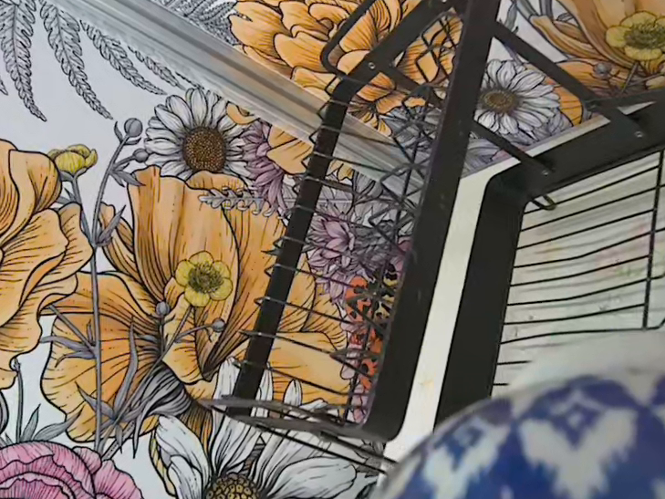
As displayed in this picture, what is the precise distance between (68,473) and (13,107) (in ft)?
1.15

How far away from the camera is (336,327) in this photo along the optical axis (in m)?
0.76

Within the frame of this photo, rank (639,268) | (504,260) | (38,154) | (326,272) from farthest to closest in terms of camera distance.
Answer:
(326,272), (38,154), (504,260), (639,268)

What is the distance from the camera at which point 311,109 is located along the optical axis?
2.470ft

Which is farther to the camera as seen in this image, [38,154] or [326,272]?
[326,272]

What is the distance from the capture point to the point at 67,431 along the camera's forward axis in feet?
2.02

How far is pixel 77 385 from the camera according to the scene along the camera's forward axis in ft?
2.05

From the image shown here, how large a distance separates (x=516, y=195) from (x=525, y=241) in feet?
0.14

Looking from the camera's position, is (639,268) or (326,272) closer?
(639,268)

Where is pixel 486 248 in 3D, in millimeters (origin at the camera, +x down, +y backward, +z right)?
(-2, -585, 147)

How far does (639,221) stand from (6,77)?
0.62 metres

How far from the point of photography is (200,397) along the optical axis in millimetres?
677

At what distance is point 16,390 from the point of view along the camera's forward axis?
1.975ft

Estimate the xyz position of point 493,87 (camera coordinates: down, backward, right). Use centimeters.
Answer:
(-16.3, -64.9, 17.3)

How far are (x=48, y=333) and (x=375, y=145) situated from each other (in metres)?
0.44

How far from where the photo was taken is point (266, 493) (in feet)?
2.28

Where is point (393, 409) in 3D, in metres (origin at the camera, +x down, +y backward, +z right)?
(0.062, -0.263, 0.026)

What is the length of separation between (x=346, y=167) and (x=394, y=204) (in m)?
0.08

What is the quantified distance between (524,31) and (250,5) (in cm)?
28.0

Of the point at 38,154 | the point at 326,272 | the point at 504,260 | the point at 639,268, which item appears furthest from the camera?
the point at 326,272

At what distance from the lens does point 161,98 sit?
70.2cm

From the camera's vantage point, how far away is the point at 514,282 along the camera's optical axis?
0.58 meters
